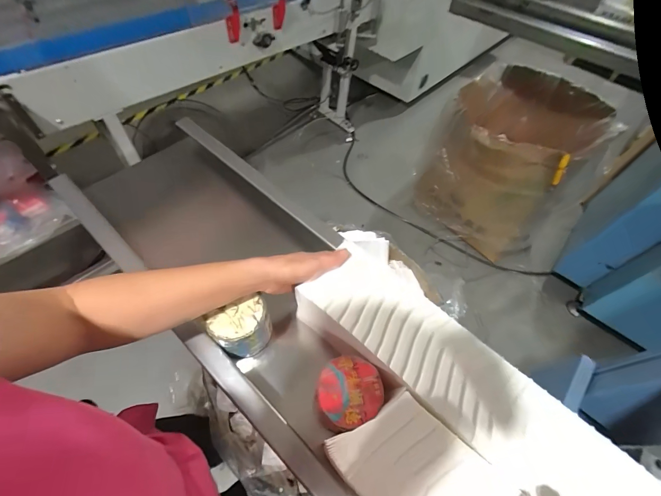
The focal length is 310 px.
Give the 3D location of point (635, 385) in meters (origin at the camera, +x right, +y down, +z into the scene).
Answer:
(0.493, 0.222, 0.500)

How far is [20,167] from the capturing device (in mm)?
1086

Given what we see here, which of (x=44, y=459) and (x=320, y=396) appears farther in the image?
(x=320, y=396)

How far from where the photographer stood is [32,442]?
182 millimetres

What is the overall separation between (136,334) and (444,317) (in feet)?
1.268

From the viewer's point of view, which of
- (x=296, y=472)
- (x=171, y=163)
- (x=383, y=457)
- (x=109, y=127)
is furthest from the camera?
(x=109, y=127)

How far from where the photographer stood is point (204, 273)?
1.247 feet

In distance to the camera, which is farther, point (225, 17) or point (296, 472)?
point (225, 17)

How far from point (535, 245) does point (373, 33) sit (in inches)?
61.91

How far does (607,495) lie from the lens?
0.333 metres

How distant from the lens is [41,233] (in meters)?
1.084

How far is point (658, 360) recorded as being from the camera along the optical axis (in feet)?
1.613

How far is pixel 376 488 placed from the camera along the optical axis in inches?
12.49

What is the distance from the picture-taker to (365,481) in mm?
319

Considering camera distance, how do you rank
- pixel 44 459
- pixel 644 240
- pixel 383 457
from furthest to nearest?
pixel 644 240 → pixel 383 457 → pixel 44 459

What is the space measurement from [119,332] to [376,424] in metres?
0.304

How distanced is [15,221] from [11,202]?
0.066 meters

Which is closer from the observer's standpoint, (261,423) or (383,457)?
(383,457)

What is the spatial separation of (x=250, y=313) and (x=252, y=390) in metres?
0.102

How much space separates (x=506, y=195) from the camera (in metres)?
1.358

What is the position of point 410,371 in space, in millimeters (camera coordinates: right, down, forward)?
(99, 153, 382)

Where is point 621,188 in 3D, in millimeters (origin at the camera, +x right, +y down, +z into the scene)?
(1640, -333, 1745)

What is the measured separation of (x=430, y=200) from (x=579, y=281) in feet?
2.535
